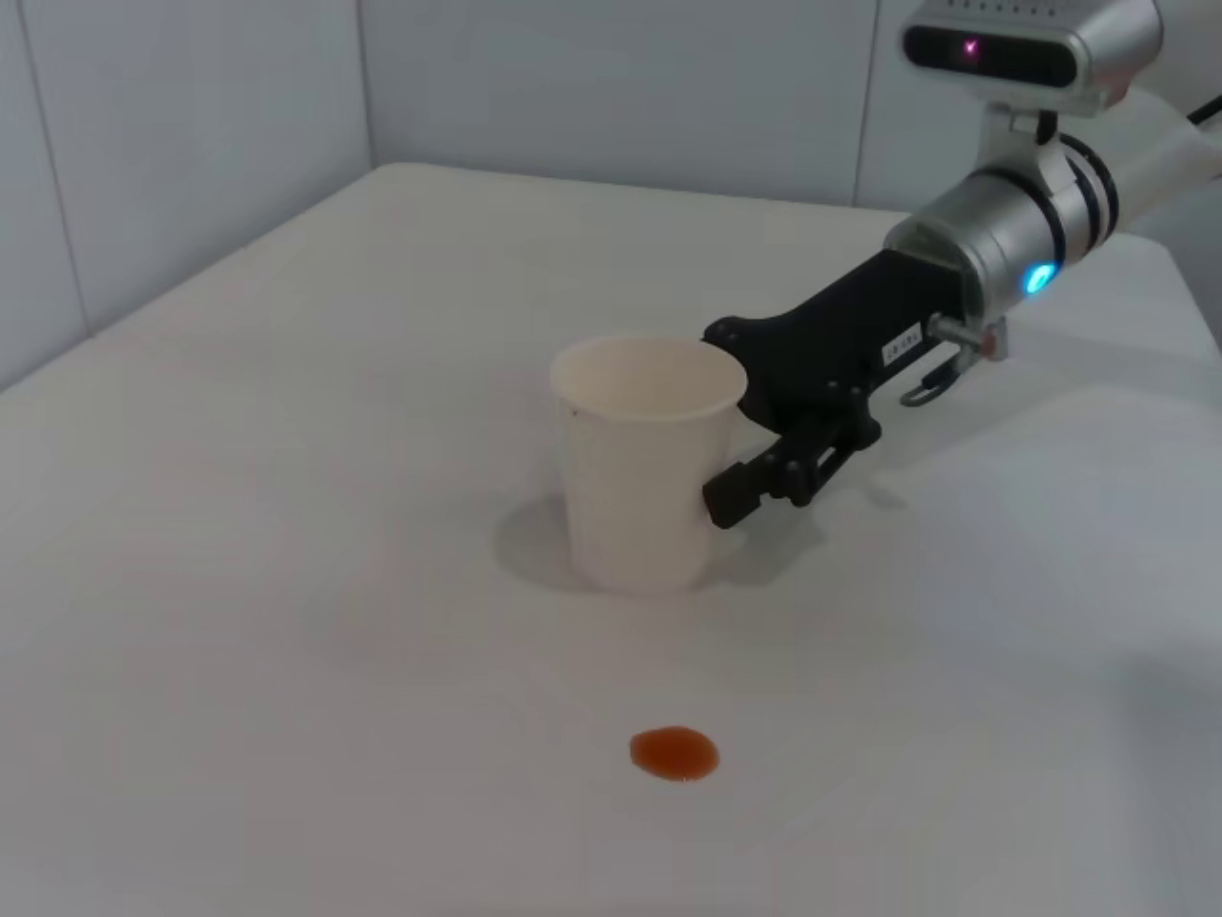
If you slide a sheet of paper down over the printed photo from its top edge, which of the stain at x=673, y=755 or the cup at x=648, y=469 gets hidden first?

The cup.

If a claw at its widest opening fit the cup at x=648, y=469 with no room to spare, could it pick up the stain at x=673, y=755?

Yes.

When grasped by the same hand, would the stain at x=673, y=755 stick out further from the fingers than the cup at x=648, y=469?

No.

